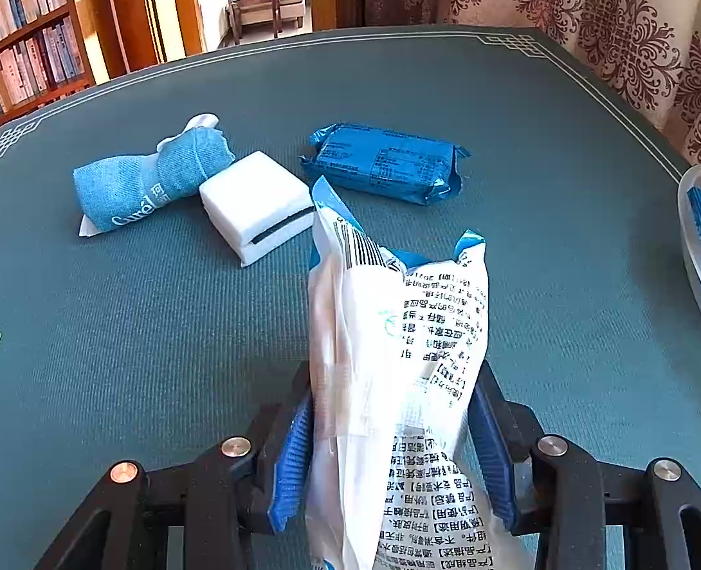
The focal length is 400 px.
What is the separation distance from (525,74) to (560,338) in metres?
0.300

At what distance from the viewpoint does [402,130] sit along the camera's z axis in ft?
0.894

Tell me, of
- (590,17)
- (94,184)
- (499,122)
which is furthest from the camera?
(590,17)

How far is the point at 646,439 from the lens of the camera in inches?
5.37

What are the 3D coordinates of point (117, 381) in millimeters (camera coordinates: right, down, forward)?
(-118, 49, 170)

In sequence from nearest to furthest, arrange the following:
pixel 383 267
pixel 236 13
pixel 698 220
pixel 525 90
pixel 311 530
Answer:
pixel 311 530
pixel 383 267
pixel 698 220
pixel 525 90
pixel 236 13

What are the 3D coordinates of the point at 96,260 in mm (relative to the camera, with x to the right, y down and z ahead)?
(-163, -13, 216)

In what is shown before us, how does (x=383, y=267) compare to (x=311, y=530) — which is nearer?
(x=311, y=530)

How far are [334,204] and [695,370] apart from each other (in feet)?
0.674

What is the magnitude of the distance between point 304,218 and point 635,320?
0.623ft

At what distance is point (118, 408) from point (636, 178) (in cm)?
36.9

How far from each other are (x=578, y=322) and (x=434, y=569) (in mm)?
148

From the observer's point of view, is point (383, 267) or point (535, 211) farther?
point (535, 211)

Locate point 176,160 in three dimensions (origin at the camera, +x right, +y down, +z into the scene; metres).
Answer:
(-0.102, -0.070, 0.206)

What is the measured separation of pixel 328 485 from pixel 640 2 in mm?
438

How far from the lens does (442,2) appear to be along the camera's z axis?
2.220 feet

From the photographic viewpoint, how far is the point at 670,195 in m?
0.229

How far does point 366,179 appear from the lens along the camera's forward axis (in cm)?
22.0

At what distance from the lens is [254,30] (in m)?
2.654

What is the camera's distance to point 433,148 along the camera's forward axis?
0.730 ft

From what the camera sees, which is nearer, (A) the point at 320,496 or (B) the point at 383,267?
(A) the point at 320,496

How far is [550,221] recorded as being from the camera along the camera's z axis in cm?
21.6

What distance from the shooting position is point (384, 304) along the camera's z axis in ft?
0.329
